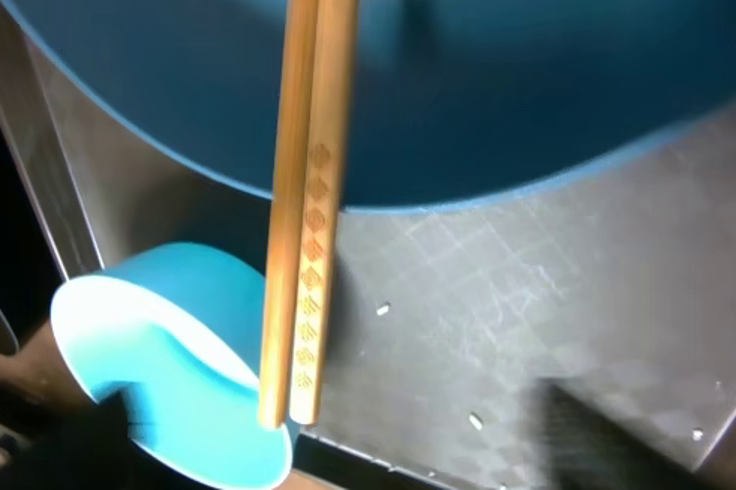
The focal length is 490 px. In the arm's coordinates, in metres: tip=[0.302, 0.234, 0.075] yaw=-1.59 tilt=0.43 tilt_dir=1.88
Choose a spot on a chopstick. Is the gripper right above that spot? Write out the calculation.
Chopstick: pixel (303, 252)
Going straight down, the gripper lands at: (431, 223)
Offset right in the image ~ -0.017 m
Offset up in the image ~ 0.020 m (as if seen from straight overhead; perspective puts the point's pixel below the landing spot)
Image right, in the arm's axes = (cos(yaw), sin(yaw)) = (cos(-1.59), sin(-1.59)) = (-0.019, -1.000)
Image up, in the arm's axes = (-sin(yaw), cos(yaw)) = (1.000, -0.019)
Move = offset right * image right + offset up * image up = -0.017 * (-0.019, -1.000) + 0.020 * (1.000, -0.019) = (0.020, 0.017) m
Goal = tip + move = (0.302, 0.234) + (0.020, 0.017) = (0.322, 0.251) m
Length of the move = sqrt(0.020**2 + 0.017**2) = 0.026 m
Lined up (within 0.02 m)? 0.026 >= 0.02, so no
